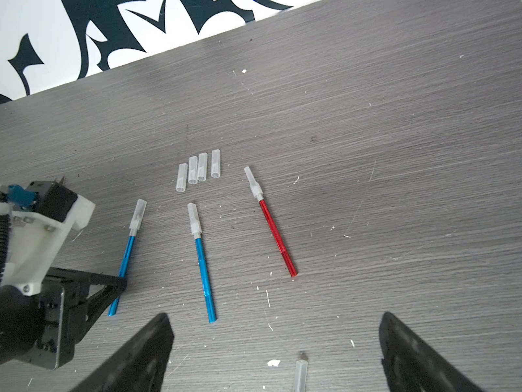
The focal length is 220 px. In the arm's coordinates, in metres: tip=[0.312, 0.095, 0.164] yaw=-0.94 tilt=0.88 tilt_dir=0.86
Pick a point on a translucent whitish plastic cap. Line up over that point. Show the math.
Translucent whitish plastic cap: at (192, 180)
Spot straight below the gripper: (318, 305)
Gap right in the image ≈ -0.167 m
Gap up in the image ≈ 0.150 m
Image right, in the arm's axes = (cos(yaw), sin(yaw)) = (cos(-0.94), sin(-0.94)) = (0.590, -0.808)
Image up, in the arm's axes = (-sin(yaw), cos(yaw)) = (0.808, 0.590)
Move = gap right · image right + gap up · image up = -0.167 · (0.590, -0.808) + 0.150 · (0.808, 0.590) = (0.023, 0.223) m
New position = tip + move = (0.312, 0.095) + (0.023, 0.223) = (0.335, 0.318) m
Distance to move = √(0.023² + 0.223²) = 0.224 m
Lined up before moving (within 0.02 m)? 0.224 ≥ 0.02, so no
